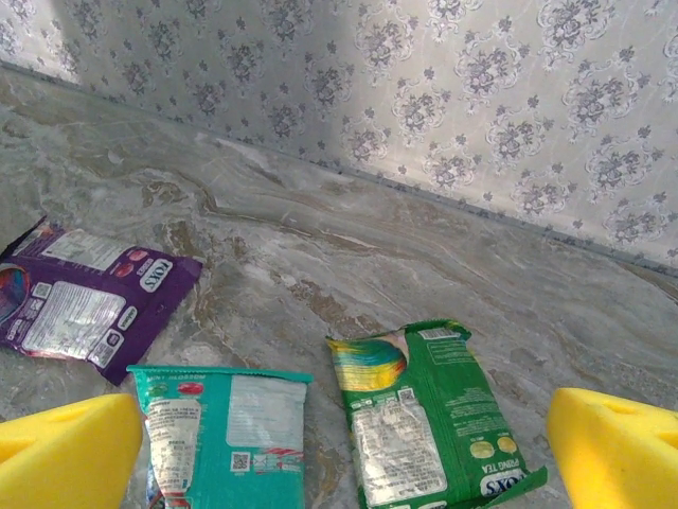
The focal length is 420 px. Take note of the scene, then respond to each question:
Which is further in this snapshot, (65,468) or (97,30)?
(97,30)

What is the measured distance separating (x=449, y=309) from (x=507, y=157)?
0.205 m

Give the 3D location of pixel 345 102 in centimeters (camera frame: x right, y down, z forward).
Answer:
(0.7, -18.9, 51.2)

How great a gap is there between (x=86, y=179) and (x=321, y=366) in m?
0.360

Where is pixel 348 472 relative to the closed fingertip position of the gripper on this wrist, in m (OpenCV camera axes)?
(0.005, 0.125, 0.210)

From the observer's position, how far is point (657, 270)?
524 millimetres

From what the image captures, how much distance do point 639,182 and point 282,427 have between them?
18.10 inches

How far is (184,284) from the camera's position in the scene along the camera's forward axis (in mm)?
391

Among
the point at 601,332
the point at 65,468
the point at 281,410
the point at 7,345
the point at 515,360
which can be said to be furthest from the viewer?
the point at 601,332

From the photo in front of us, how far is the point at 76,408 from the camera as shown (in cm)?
8.3

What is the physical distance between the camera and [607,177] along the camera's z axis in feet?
1.534

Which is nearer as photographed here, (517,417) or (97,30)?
(517,417)

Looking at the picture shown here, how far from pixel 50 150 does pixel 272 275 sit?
0.343 metres

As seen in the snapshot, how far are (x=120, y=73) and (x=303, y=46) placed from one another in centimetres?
29.9

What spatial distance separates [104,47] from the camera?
57.4 cm

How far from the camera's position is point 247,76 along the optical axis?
0.533 meters

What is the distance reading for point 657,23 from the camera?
36.7cm

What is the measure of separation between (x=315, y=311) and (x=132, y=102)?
0.465 meters

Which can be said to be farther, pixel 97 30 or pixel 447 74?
pixel 97 30

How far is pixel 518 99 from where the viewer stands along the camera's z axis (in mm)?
444

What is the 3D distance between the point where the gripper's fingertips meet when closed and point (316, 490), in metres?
0.240

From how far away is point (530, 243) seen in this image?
503 mm

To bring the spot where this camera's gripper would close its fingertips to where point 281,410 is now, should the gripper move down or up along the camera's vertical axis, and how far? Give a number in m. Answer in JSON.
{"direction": "down", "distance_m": 0.077}

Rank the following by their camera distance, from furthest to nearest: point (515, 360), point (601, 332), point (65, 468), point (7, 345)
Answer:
1. point (601, 332)
2. point (515, 360)
3. point (7, 345)
4. point (65, 468)

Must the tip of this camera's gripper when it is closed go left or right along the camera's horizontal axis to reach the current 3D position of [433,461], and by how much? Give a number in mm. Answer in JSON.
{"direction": "right", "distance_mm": 65}

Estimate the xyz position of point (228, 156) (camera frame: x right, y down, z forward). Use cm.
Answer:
(-14.9, -13.1, 54.7)

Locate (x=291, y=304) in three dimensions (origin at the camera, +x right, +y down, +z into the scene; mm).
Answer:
(-47, 48, 399)
